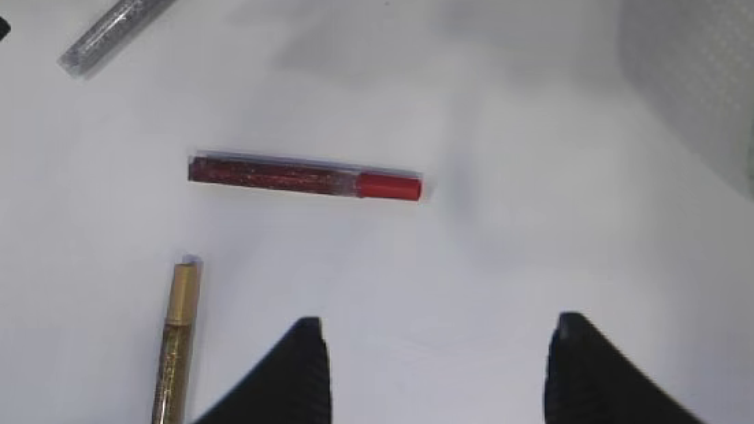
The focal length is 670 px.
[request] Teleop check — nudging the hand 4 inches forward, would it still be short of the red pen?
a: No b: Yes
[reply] b
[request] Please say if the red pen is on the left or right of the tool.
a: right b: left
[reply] b
